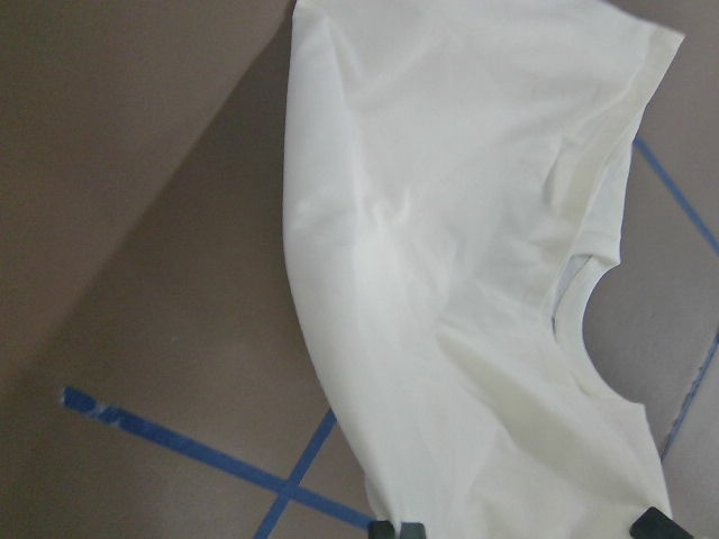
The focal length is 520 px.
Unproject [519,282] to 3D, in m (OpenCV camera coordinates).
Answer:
(0.131, 0.008, 0.428)

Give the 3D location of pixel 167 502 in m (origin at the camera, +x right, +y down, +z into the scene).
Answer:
(-0.115, 0.137, 0.312)

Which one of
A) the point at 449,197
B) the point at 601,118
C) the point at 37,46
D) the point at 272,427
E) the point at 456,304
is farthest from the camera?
the point at 601,118

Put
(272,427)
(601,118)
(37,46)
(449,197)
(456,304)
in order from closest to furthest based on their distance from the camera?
(37,46)
(272,427)
(449,197)
(456,304)
(601,118)

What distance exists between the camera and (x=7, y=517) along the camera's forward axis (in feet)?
0.897

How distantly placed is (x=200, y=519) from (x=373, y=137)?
263 mm

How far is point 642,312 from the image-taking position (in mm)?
507

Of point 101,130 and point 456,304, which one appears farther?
point 456,304

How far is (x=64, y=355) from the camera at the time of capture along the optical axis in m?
0.279

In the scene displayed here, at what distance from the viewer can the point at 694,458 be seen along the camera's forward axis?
57.8 cm

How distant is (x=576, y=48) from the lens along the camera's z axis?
0.411 m

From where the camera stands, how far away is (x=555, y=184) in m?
0.413

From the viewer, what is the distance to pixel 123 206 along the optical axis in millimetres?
290

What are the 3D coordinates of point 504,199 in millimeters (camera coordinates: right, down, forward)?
(109, -55, 392)

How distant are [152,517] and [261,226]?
185 mm

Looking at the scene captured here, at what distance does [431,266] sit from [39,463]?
271 mm

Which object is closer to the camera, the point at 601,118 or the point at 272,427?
the point at 272,427

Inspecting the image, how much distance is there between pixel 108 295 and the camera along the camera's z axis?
0.287 m

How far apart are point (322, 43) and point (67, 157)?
0.158 meters

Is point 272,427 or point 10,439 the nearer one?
point 10,439

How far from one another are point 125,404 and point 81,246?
0.301 ft

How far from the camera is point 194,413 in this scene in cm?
31.3

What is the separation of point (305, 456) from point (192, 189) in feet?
0.617
